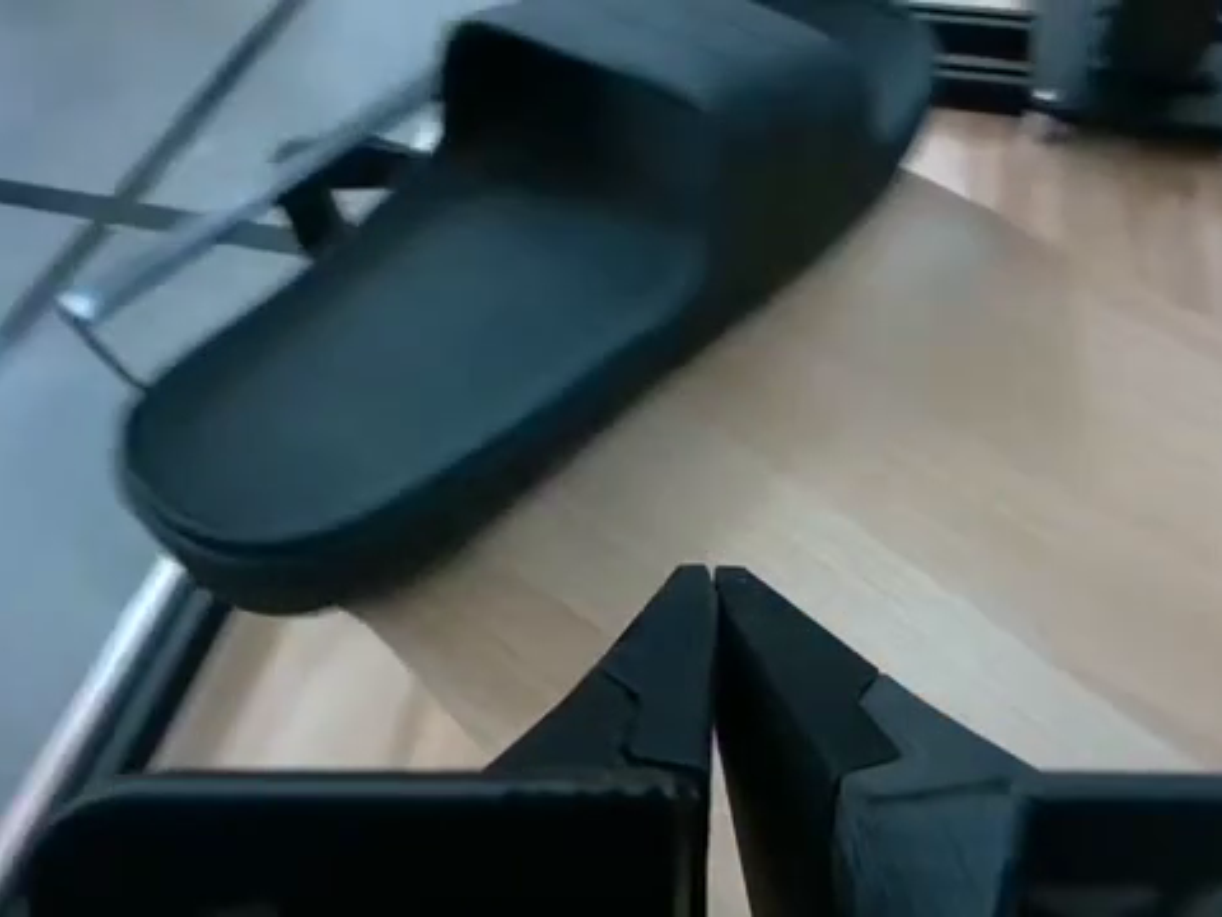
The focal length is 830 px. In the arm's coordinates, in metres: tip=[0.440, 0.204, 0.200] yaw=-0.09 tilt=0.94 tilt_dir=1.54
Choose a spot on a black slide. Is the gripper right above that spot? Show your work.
Black slide: pixel (681, 131)
Spot straight below the gripper: (730, 749)
Offset right in the picture: about -0.003 m
Offset up in the picture: about 0.115 m
Picture right, in the arm's axes = (cos(yaw), sin(yaw)) = (cos(-0.09), sin(-0.09)) = (0.996, -0.090)
Picture up, in the arm's axes = (-sin(yaw), cos(yaw)) = (0.090, 0.996)
Move = offset right * picture right + offset up * picture up = -0.003 * (0.996, -0.090) + 0.115 * (0.090, 0.996) = (0.007, 0.115) m
New position = tip + move = (0.440, 0.204) + (0.007, 0.115) = (0.447, 0.319) m
Length of the move = sqrt(0.007^2 + 0.115^2) = 0.115 m
Lined up (within 0.02 m)? 0.115 >= 0.02, so no
